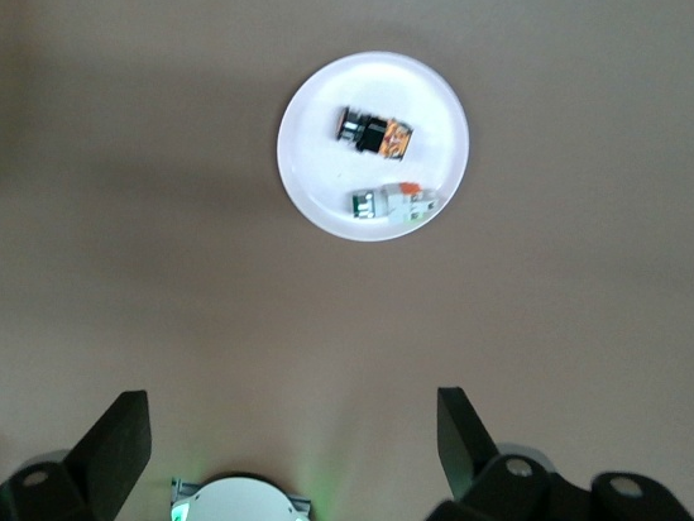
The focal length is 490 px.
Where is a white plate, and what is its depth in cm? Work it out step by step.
Pixel: (391, 85)
Edges: (277, 146), (468, 146)
Apparent size = 468 - 277 = 191 px
True size ≈ 18.6 cm
Depth = focal length * true size / apparent size = 490 * 18.6 / 191 = 47.7 cm
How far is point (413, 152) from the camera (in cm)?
48.6
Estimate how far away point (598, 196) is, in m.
0.505
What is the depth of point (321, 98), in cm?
46.7
